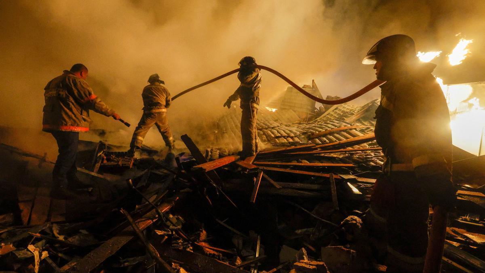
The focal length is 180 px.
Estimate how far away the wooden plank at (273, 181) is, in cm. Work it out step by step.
Endpoints: (262, 173), (280, 188)
Physical size ~ 42.9 cm
Size in pixels = sqrt((280 - 262)**2 + (188 - 173)**2) = 23 px
Distance from the camera = focal length * physical size / size in pixels = 180 * 42.9 / 23 = 335.7 cm
